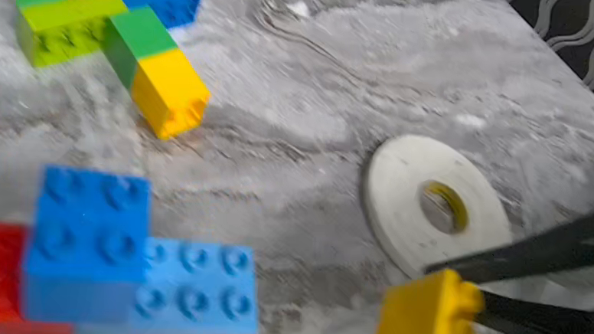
closest between the yellow brick near x=169, y=93 and the multicoloured lego assembly near x=77, y=285 - The multicoloured lego assembly.
width across the yellow brick near x=169, y=93 - 4.2 centimeters.
Euclidean the yellow brick near x=169, y=93–the multicoloured lego assembly near x=77, y=285 - 18.7 centimeters.
camera-to-white disc distance - 39.1 centimeters.
